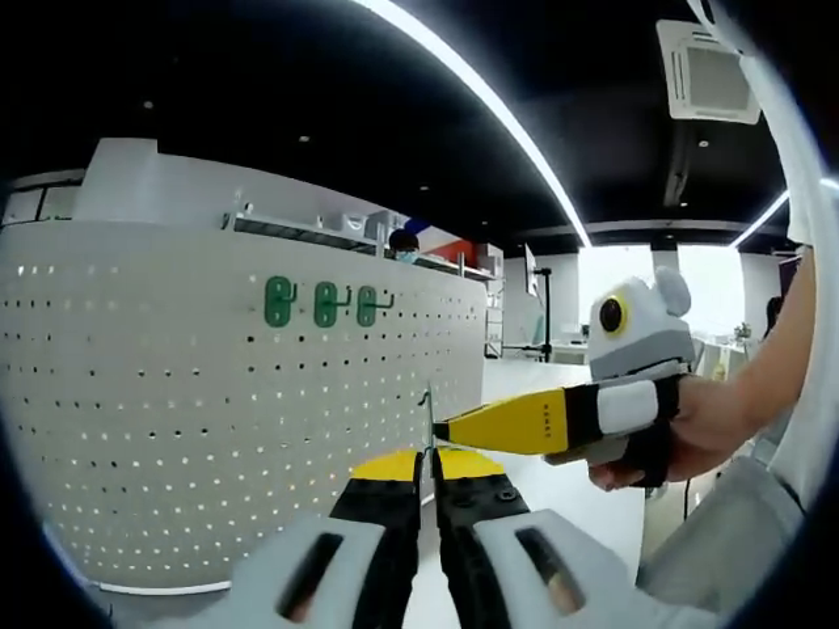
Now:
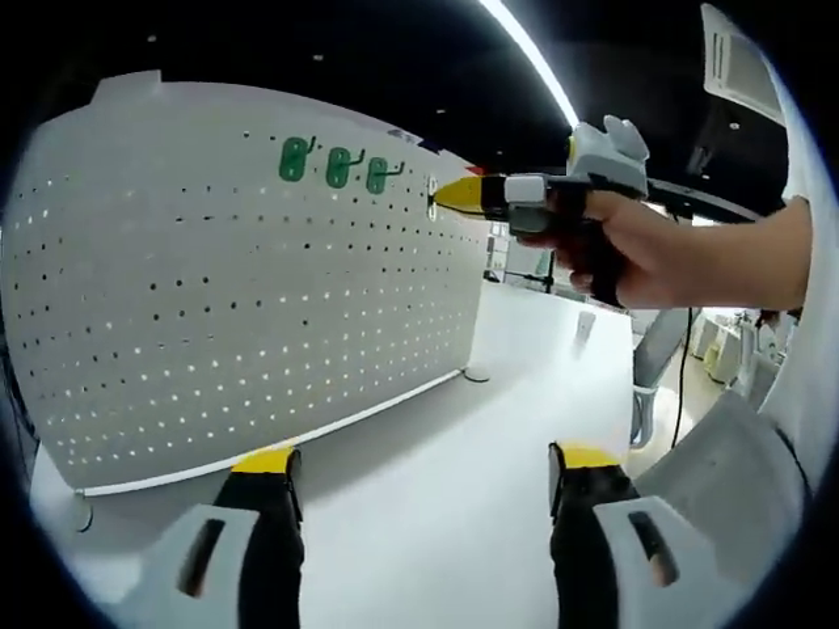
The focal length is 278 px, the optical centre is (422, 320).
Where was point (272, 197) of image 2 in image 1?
[260, 345]
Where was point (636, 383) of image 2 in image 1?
hidden
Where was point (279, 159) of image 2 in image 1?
[263, 302]
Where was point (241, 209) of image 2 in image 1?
[232, 362]
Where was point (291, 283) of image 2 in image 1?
[290, 427]
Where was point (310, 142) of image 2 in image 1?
[293, 285]
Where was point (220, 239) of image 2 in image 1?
[213, 391]
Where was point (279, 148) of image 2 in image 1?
[263, 290]
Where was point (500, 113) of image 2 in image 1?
[481, 183]
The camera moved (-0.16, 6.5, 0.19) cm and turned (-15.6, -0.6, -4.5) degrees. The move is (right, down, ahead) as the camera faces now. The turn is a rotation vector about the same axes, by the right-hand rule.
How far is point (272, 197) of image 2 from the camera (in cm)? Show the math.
Match in image 1: (260, 345)
Lens distortion: too large to triangulate
Depth by eye ≈ 20.6 cm
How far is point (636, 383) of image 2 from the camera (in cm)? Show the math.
Match in image 1: hidden, so can't triangulate
Depth by eye ≈ 78.4 cm
